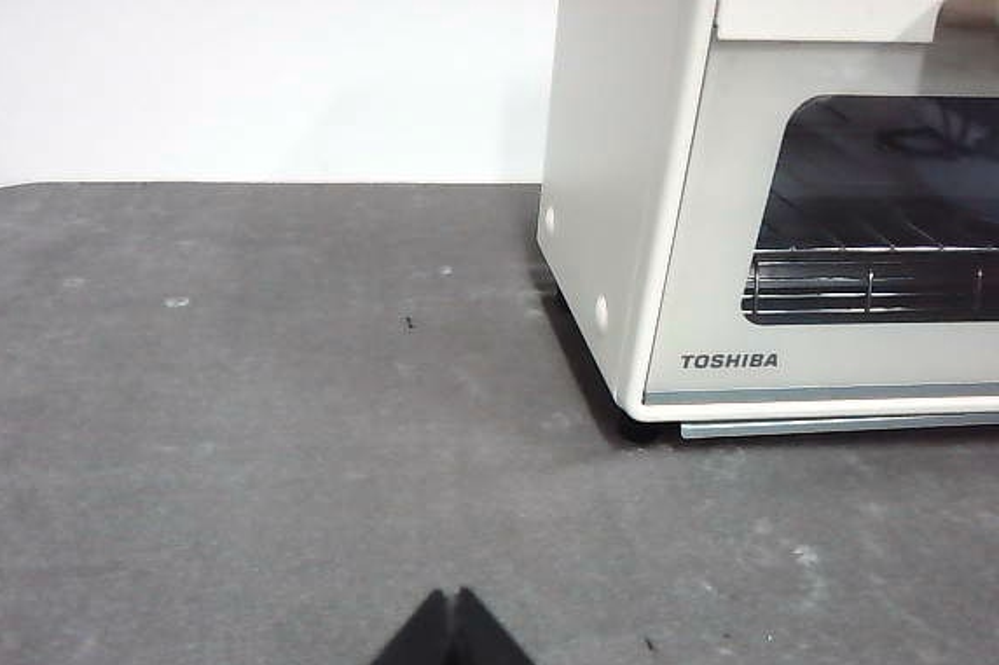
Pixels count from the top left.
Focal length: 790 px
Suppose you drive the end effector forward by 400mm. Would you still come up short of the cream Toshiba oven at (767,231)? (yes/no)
No.
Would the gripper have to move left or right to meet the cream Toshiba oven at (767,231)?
Right.
